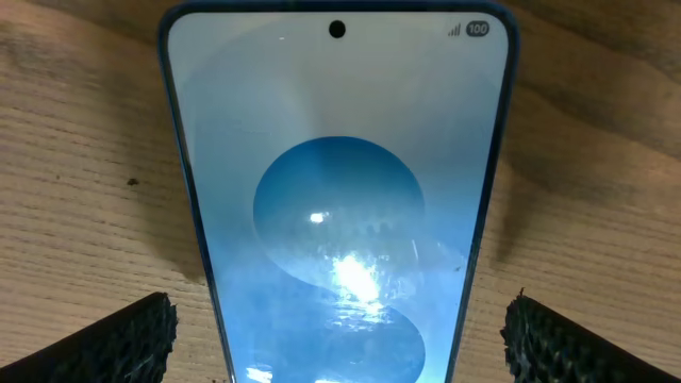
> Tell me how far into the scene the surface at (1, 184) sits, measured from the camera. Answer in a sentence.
Measured from the camera, the surface at (1, 184) is 9.5 centimetres away.
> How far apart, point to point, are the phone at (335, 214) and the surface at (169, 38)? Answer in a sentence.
The straight-line distance between the phone at (335, 214) and the surface at (169, 38) is 5.4 centimetres.
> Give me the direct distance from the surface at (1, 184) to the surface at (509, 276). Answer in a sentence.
Measured point to point, the surface at (1, 184) and the surface at (509, 276) are 15.2 centimetres apart.
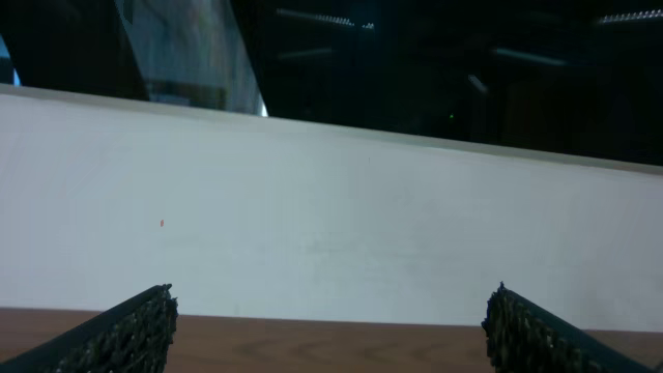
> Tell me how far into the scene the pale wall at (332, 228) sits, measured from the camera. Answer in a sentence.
Measured from the camera, the pale wall at (332, 228) is 64.5 centimetres away.
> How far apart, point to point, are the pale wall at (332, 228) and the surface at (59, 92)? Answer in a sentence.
The straight-line distance between the pale wall at (332, 228) and the surface at (59, 92) is 53.2 centimetres.
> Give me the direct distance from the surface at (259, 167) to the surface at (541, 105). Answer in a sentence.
Measured point to point, the surface at (259, 167) and the surface at (541, 105) are 61.1 centimetres apart.
